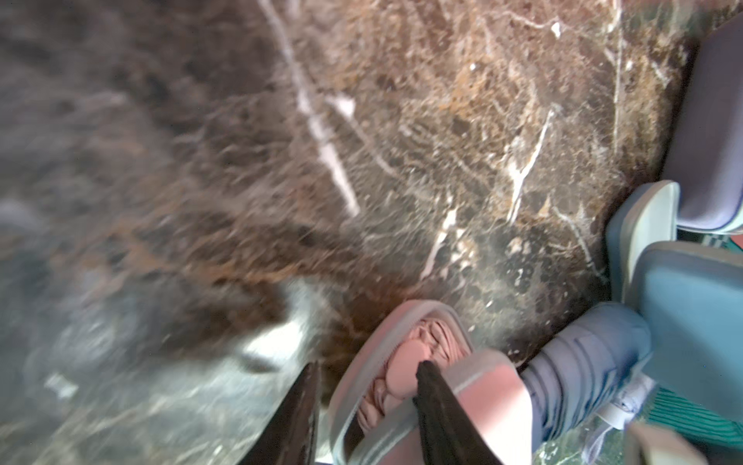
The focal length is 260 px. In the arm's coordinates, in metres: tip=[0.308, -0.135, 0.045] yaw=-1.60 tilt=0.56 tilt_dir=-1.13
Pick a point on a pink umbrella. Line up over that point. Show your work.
Pink umbrella: pixel (406, 358)
Going straight down, the gripper lands at: (333, 328)
Error right in the picture ~ 0.024 m
Error up in the picture ~ -0.007 m
Picture right, in the arm's axes = (cos(yaw), sin(yaw)) = (cos(-1.60), sin(-1.60)) = (-0.029, -1.000)
Picture up, in the arm's axes = (-sin(yaw), cos(yaw)) = (1.000, -0.029)
Move = error right * picture right + error up * picture up = 0.024 * (-0.029, -1.000) + (-0.007) * (1.000, -0.029) = (-0.008, -0.024) m
Target = tip + move = (0.308, -0.135) + (-0.008, -0.024) = (0.300, -0.159) m
Length of the move = sqrt((-0.008)**2 + (-0.024)**2) = 0.025 m
Lined up already (within 0.02 m)? 0.025 >= 0.02, so no
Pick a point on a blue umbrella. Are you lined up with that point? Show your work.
Blue umbrella: pixel (583, 362)
Going straight down, the gripper lands at: (333, 328)
Error right in the picture ~ 0.192 m
Error up in the picture ~ -0.070 m
Picture right, in the arm's axes = (cos(yaw), sin(yaw)) = (cos(-1.60), sin(-1.60)) = (-0.029, -1.000)
Picture up, in the arm's axes = (-sin(yaw), cos(yaw)) = (1.000, -0.029)
Move = error right * picture right + error up * picture up = 0.192 * (-0.029, -1.000) + (-0.070) * (1.000, -0.029) = (-0.076, -0.190) m
Target = tip + move = (0.308, -0.135) + (-0.076, -0.190) = (0.232, -0.325) m
Length of the move = sqrt((-0.076)**2 + (-0.190)**2) = 0.205 m
Lined up (within 0.02 m)? 0.205 >= 0.02, so no
